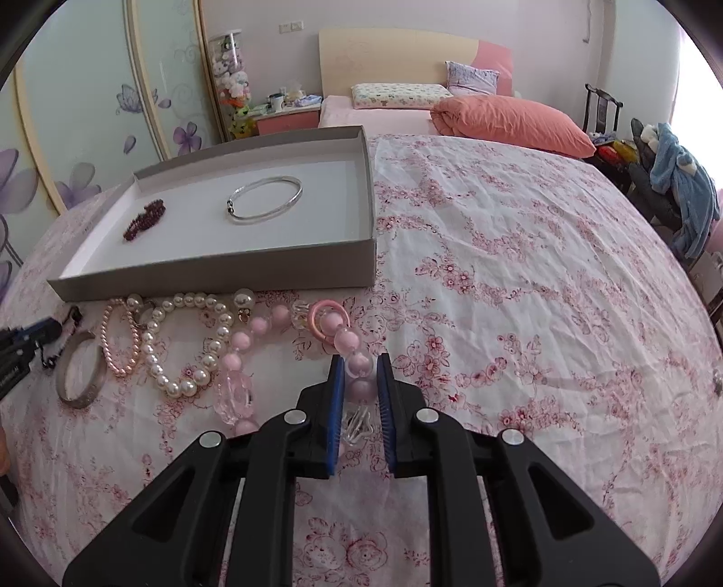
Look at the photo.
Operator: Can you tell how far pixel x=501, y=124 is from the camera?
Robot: 83.0 centimetres.
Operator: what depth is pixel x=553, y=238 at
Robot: 18.9 centimetres.
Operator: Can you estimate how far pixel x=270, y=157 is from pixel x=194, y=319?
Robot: 21.2 centimetres.
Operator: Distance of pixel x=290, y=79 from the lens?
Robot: 159.6 centimetres.
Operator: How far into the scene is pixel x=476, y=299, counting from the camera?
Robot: 15.3 centimetres.
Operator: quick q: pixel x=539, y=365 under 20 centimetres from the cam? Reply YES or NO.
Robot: YES.
